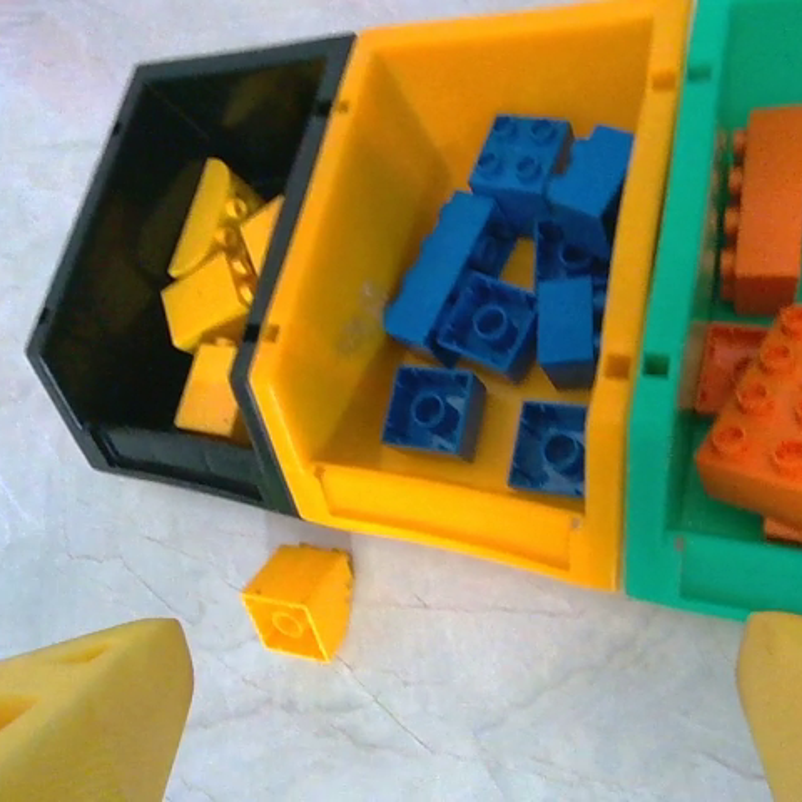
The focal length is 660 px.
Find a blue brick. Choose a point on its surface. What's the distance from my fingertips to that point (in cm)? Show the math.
Where the fingertips would meet: at (462, 650), depth ≈ 9.3 cm
Blue brick: at (435, 405), depth ≈ 25.4 cm
Ahead = object depth - fingertip depth = 25.4 - 9.3 = 16.1 cm
Right of the fingertips ≈ -0.8 cm
Down from the fingertips ≈ -3.4 cm
Distance = sqrt(ahead^2 + right^2 + down^2) = sqrt(16.1^2 + (-0.8)^2 + (-3.4)^2) = 16.5 cm
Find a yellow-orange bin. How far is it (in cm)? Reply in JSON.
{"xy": [423, 87], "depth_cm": 25.1}
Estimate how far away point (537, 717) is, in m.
0.226
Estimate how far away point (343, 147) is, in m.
0.230
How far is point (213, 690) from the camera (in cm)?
27.8
